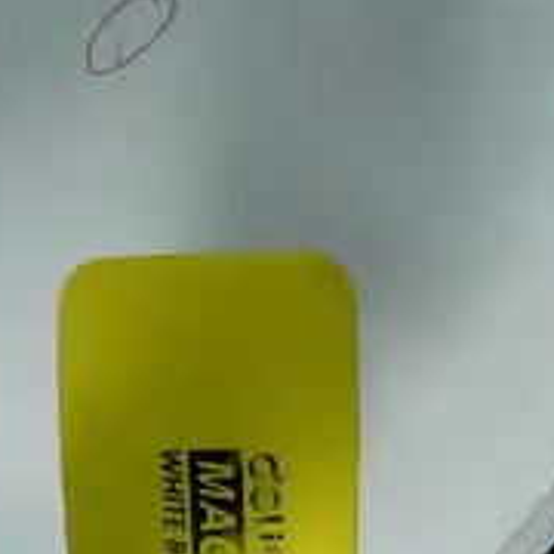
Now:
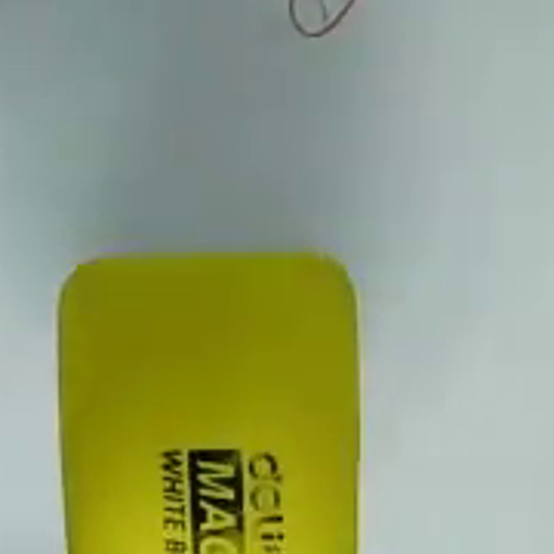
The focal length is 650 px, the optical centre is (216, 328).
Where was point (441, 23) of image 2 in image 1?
[238, 71]
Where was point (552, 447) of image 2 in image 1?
hidden
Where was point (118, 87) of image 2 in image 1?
out of view
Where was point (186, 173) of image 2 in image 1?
out of view
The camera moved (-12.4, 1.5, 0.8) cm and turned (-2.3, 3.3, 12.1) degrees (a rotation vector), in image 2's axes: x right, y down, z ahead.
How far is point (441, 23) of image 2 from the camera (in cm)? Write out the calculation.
Same point in image 1: (238, 71)
Lens distortion: too large to triangulate
Estimated depth ≈ 24.0 cm
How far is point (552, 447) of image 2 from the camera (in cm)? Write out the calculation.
Same point in image 1: hidden, so can't triangulate
Estimated depth ≈ 23.3 cm
